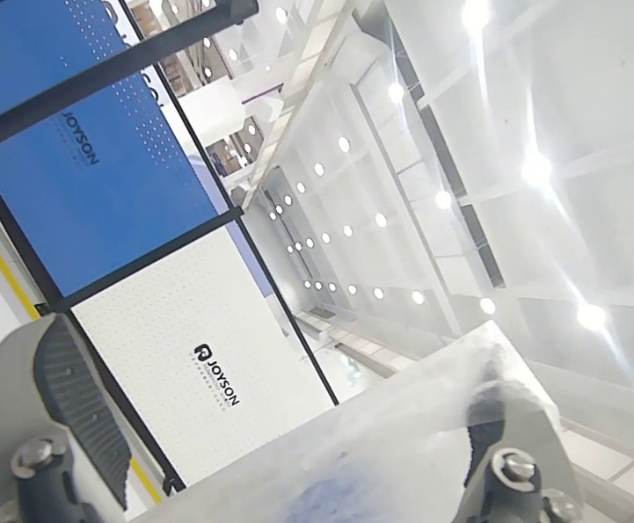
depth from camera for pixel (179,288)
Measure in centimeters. I'd estimate 224.0 cm.
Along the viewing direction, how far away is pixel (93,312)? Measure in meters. Roughly 2.139 m.
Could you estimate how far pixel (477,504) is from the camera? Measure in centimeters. Roughly 7.9 cm.
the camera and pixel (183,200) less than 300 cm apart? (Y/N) Y
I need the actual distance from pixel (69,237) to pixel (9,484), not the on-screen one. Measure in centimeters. That's roughly 239.5 cm.
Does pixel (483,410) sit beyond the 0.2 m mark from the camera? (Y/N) N
